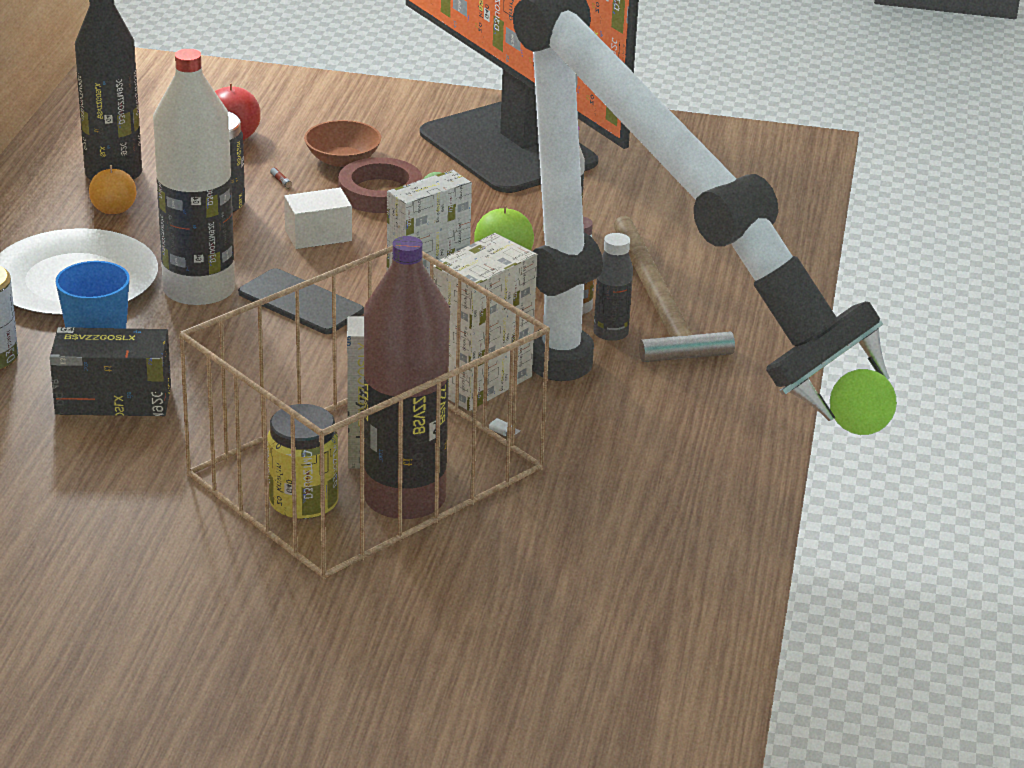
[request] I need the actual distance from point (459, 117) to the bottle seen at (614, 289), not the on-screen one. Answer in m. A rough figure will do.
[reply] 0.6
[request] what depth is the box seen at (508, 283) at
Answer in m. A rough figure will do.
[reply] 2.6
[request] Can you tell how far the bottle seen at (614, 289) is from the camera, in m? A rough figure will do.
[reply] 2.7
